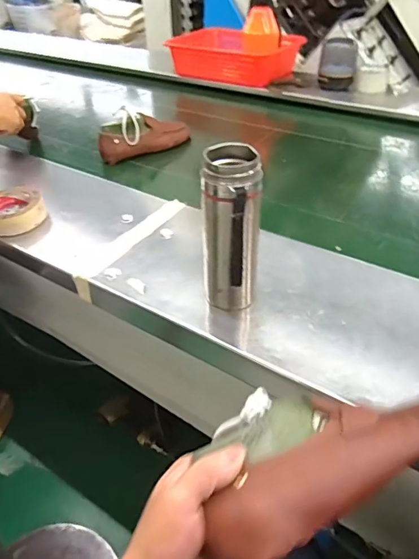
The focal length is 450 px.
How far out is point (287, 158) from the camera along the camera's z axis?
1.511 meters

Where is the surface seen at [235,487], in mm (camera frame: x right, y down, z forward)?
(19, 151, 327)

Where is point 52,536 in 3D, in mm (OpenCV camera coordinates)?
(-373, 612, 1068)

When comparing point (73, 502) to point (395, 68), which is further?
point (395, 68)

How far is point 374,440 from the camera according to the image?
339 mm

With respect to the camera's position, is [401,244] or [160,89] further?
[160,89]

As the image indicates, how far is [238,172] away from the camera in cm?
48.8

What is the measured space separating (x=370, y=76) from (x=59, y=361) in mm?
1267

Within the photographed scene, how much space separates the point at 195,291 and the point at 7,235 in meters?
0.338

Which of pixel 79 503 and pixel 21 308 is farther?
pixel 21 308

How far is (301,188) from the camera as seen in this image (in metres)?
1.585

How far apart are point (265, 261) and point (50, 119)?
2.811 ft

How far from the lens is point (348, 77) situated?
1345 mm

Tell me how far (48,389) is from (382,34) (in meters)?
1.635

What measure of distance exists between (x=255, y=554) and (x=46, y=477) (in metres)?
1.075

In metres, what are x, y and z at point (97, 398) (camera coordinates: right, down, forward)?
(-0.333, 0.355, 1.339)

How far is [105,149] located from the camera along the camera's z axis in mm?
1034

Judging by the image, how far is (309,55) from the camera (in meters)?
1.697

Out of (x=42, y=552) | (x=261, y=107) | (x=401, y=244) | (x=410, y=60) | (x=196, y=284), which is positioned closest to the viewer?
(x=196, y=284)

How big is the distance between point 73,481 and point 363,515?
77.7cm

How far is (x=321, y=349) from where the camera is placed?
1.772 feet

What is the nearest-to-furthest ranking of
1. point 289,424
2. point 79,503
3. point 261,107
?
point 289,424 → point 79,503 → point 261,107

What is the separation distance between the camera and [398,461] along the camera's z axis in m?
0.330
